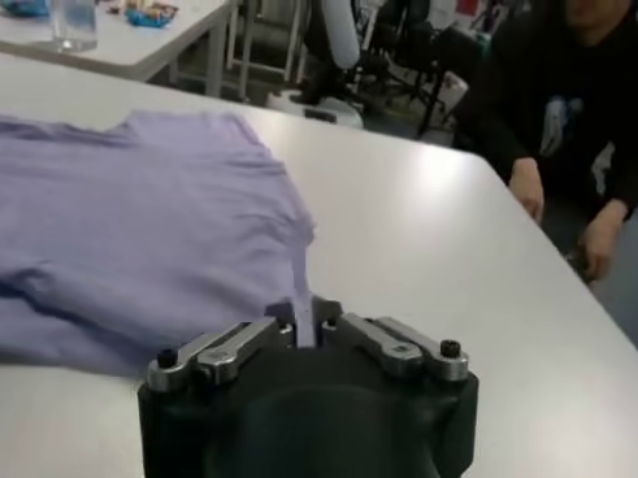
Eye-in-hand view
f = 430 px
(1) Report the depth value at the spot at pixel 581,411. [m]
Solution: About 0.301 meters.
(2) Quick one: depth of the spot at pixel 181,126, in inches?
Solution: Approximately 21.3 inches.
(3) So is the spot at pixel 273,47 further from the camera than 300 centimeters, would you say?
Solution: yes
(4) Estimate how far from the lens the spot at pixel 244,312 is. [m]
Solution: Maybe 0.306 meters.
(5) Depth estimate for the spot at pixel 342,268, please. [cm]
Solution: It's 37.7 centimeters away.
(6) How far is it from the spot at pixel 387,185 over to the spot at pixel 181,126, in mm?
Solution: I get 270 millimeters.
